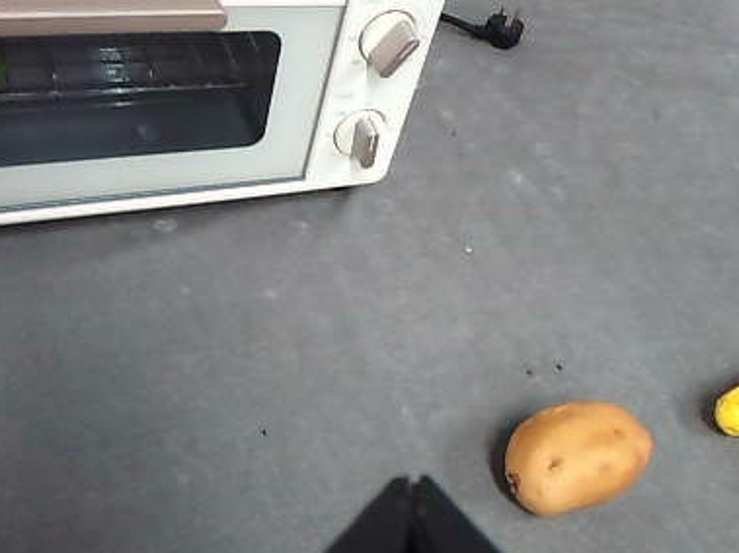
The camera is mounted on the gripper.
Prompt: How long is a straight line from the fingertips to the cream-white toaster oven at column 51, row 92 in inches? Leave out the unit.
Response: 16.8

